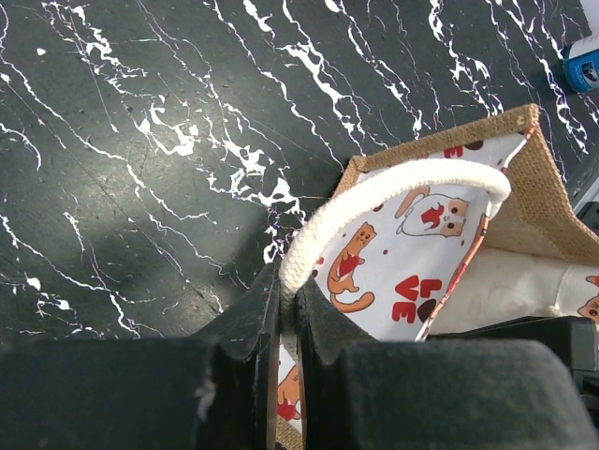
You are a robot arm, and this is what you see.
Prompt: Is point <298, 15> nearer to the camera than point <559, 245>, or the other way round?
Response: Point <559, 245> is in front.

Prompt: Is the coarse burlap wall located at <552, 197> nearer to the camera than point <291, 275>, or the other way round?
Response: Point <291, 275> is in front.

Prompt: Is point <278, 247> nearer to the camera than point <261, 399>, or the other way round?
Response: Point <261, 399> is in front.

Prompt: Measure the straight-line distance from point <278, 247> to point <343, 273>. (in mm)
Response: Looks like 94 mm.

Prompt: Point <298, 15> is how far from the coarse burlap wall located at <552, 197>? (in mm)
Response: I get 236 mm.

